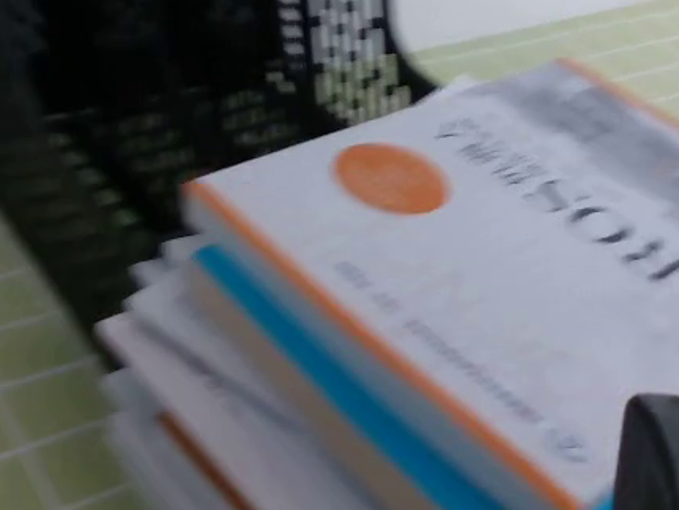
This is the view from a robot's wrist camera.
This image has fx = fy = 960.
Measured from the camera, point (192, 124) is 68.3 cm away.
The estimated depth of point (345, 62) from the camera is 65.9 cm.
The picture puts point (356, 382) at a depth of 35.3 cm.
When point (616, 156) and point (663, 491) are compared by camera distance, the farther is point (616, 156).
